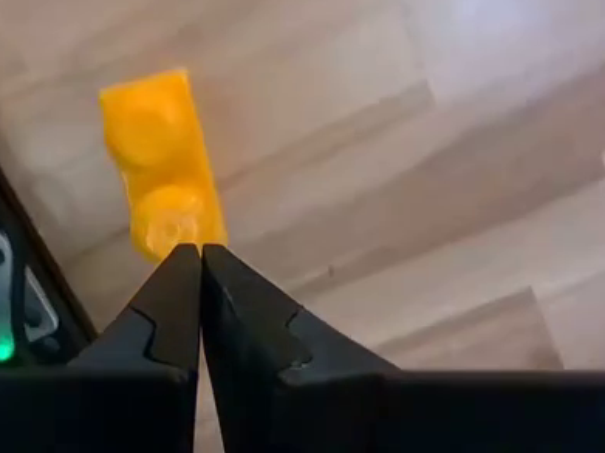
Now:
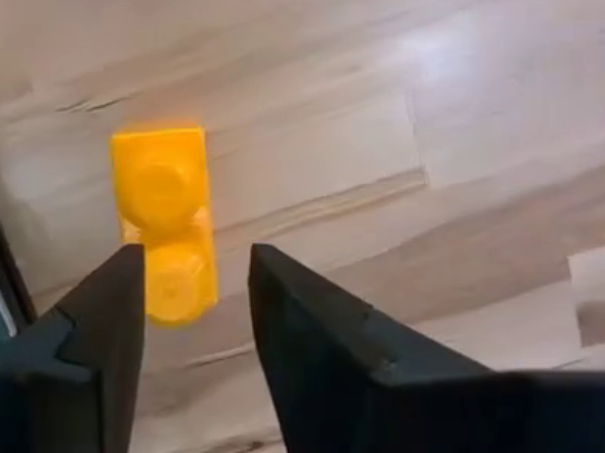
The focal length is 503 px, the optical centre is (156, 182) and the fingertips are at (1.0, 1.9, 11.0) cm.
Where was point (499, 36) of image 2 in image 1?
out of view
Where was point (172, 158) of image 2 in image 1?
[155, 100]
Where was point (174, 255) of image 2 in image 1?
[170, 195]
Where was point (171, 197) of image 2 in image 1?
[158, 138]
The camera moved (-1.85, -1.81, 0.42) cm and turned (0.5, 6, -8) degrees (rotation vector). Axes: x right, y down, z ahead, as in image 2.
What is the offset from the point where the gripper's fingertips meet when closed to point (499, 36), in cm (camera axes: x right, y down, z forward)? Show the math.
In image 1: out of view, so can't triangulate
Depth by eye ≈ 18.8 cm
Right of the camera ≈ 13.0 cm
Down from the camera ≈ -5.5 cm
Offset = (right, down, depth) − fingertips = (13.0, -5.5, 18.8) − (1.0, 1.9, 11.0) = (12.0, -7.4, 7.8) cm
Between the fingers? no
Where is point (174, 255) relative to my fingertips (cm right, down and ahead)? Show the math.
In image 1: (170, 195)
Lens distortion: small
Corrected for the turn = (170, 195) rotated by (-0.5, -6, 8) degrees = (115, 198)
Disparity in x = 115 − 174 = -59 px
Pixels from centre = 115 − 156 = -41 px
Depth = (focal length × move right − pixels from centre × move ahead) ÷ disparity = (503 × (-1.85) − (-41) × 0.42) ÷ (-59) = (-930.55 − (-17.22)) ÷ (-59) = -913.33 ÷ (-59) = 15.5 cm
Right of the camera = (x − centre x) × depth ÷ focal length = (174 − 156) × 15.5 ÷ 503 = 0.6 cm
Down from the camera = (y − centre y) × depth ÷ focal length = (255 − 182) × 15.5 ÷ 503 = 2.2 cm
Offset = (right, down, depth) − fingertips = (0.6, 2.2, 15.5) − (1.0, 1.9, 11.0) = (-0.4, 0.3, 4.5) cm
Between the fingers? no
